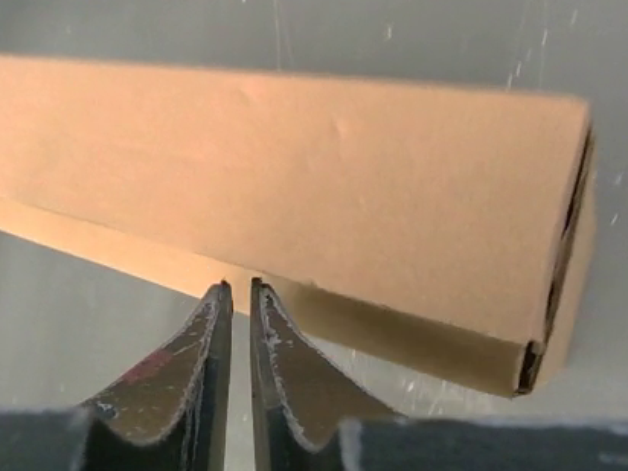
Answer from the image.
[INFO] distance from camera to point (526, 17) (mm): 326
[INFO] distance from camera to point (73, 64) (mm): 207
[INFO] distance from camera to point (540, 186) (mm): 129
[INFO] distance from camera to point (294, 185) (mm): 151
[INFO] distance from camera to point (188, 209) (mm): 160
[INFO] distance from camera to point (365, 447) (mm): 35
